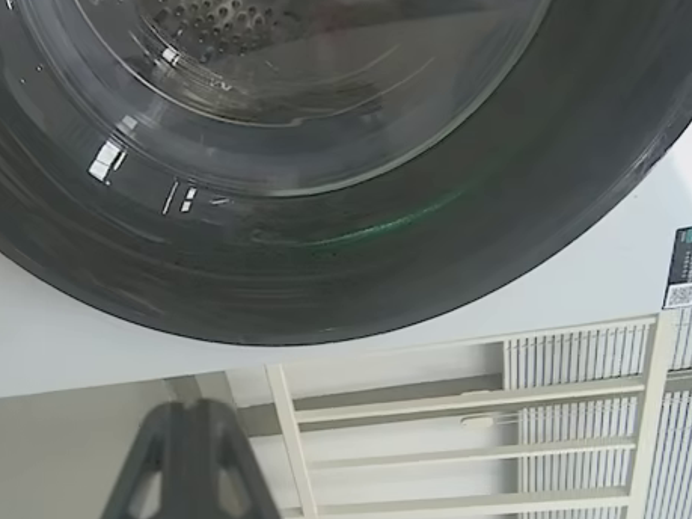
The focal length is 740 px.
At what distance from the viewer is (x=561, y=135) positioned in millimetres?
498

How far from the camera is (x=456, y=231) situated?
0.518m

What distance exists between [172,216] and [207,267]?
1.78 inches

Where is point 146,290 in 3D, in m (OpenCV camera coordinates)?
(-0.143, 0.021, 0.520)

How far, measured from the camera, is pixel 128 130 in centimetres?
51.0

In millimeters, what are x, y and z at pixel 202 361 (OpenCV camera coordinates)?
(-108, 77, 549)

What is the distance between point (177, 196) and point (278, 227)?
0.251 ft

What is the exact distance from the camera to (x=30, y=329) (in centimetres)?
53.8

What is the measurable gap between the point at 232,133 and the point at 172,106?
4.8cm

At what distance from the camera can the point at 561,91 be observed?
49.5cm

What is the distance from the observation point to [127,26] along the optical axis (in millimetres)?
481

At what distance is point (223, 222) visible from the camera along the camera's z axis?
1.753ft

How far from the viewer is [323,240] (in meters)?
0.540

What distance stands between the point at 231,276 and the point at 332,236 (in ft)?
0.259

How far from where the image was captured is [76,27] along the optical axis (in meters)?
0.477

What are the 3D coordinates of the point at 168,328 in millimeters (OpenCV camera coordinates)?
(-128, 49, 522)
